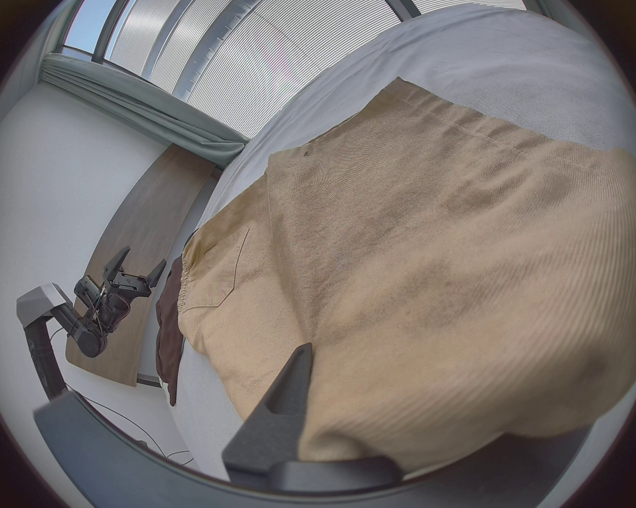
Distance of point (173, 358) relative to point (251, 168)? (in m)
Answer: 0.546 m
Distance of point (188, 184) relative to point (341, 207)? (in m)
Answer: 1.279 m
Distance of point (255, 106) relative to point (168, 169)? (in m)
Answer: 0.709 m
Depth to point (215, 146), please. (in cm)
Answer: 97.1 cm
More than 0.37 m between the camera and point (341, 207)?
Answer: no
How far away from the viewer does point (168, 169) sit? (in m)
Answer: 0.874 m
